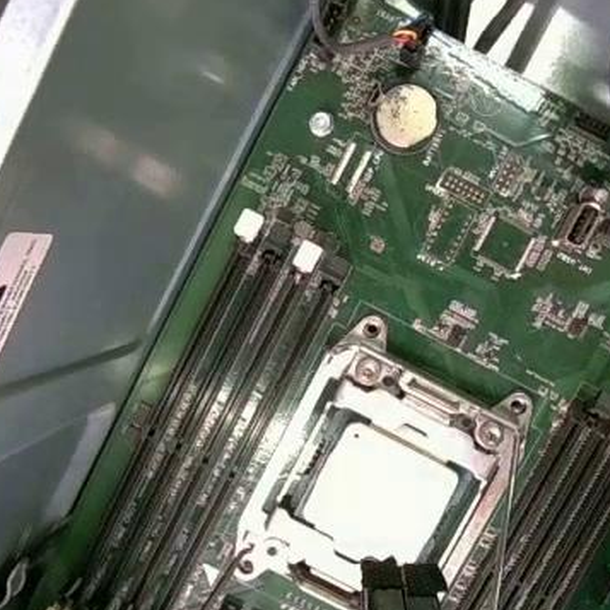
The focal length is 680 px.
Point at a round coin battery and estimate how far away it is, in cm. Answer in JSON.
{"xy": [405, 115], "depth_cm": 21.6}
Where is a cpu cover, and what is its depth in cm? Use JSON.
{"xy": [489, 422], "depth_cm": 22.4}
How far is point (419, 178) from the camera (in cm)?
22.3
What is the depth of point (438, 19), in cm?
22.9
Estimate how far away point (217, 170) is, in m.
0.208
